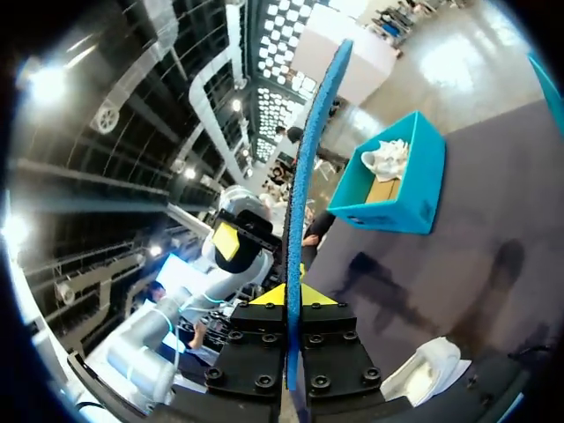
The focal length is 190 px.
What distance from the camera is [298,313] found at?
0.272ft

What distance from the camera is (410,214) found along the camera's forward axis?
13.29 inches

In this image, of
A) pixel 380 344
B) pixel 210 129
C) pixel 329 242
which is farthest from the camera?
pixel 210 129

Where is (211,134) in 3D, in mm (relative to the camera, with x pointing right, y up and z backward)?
(-2997, 2960, -5720)

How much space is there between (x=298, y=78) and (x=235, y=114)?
299.4 centimetres

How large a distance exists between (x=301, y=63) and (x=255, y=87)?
2.68m

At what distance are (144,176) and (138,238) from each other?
214.4cm

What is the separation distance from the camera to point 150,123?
10.343ft

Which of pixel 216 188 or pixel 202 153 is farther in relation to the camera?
pixel 216 188

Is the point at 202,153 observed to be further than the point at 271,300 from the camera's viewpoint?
Yes

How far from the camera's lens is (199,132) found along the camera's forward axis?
211.51 inches

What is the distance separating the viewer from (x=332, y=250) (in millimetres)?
782

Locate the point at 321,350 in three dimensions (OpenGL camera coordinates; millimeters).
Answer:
(11, -54, -60)

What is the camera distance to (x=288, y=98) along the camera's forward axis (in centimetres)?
636.9

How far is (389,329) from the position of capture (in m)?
0.32

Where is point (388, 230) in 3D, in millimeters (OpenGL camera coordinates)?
(279, -41, -503)

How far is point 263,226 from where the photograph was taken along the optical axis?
0.29 m

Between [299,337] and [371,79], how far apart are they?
19.277 ft

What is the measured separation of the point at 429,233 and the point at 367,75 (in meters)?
5.56

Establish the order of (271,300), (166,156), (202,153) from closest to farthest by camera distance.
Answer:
(271,300)
(166,156)
(202,153)

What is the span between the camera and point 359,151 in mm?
688

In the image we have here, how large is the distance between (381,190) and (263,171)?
6.80m

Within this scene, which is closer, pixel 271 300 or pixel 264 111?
pixel 271 300
